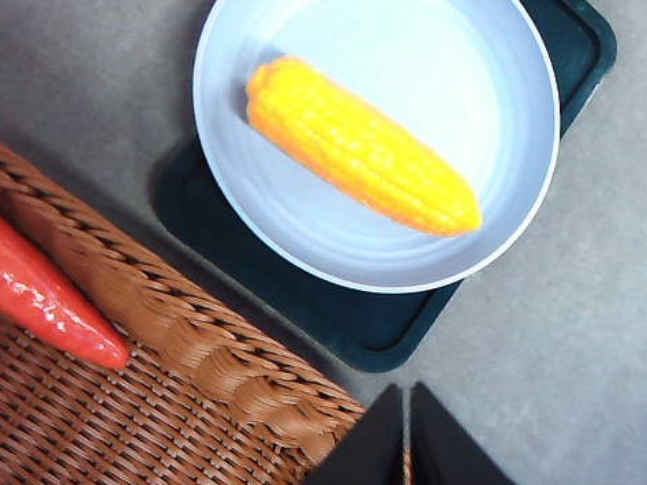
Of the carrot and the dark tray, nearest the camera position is the carrot.
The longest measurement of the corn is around 14 cm.
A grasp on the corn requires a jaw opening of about 5 cm.
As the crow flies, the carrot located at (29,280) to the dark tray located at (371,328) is 17 cm.
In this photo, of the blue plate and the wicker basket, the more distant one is the blue plate.
